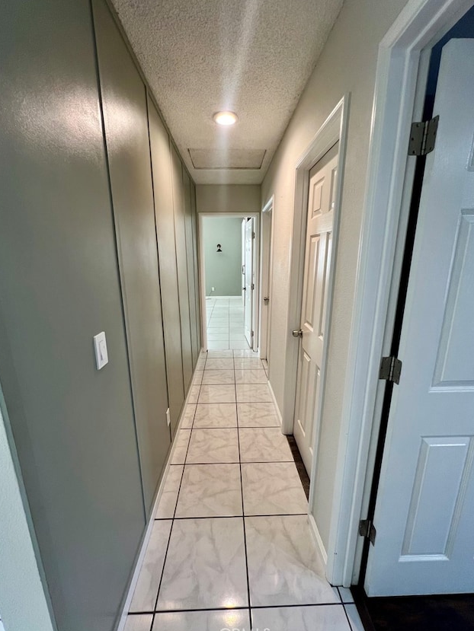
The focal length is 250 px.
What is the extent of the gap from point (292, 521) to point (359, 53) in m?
2.24

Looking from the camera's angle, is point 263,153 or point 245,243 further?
point 245,243

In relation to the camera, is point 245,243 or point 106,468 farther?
point 245,243

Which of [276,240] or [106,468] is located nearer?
[106,468]

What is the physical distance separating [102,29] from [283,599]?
8.23 ft

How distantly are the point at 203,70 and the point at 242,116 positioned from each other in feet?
1.81

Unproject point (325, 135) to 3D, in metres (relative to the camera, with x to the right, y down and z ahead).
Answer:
(0.44, -0.90, 1.27)

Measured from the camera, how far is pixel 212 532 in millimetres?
1417

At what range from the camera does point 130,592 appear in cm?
113

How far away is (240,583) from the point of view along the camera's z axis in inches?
46.8

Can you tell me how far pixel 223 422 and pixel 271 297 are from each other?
1362 mm

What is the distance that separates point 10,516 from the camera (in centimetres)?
58

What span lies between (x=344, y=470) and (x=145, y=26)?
6.99 ft

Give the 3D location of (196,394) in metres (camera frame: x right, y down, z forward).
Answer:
(-0.46, 0.92, 2.89)

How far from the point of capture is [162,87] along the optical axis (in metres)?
1.57

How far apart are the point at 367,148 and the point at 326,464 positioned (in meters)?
1.37

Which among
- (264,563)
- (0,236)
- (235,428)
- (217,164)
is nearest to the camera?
(0,236)

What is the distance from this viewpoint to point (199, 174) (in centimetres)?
323

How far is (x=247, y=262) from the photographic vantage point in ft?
14.6

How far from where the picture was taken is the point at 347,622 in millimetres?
1059

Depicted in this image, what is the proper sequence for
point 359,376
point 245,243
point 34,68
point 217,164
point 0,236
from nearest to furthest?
1. point 0,236
2. point 34,68
3. point 359,376
4. point 217,164
5. point 245,243

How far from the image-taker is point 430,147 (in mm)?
776

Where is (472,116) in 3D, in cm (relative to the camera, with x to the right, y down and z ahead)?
(69, -59, 75)
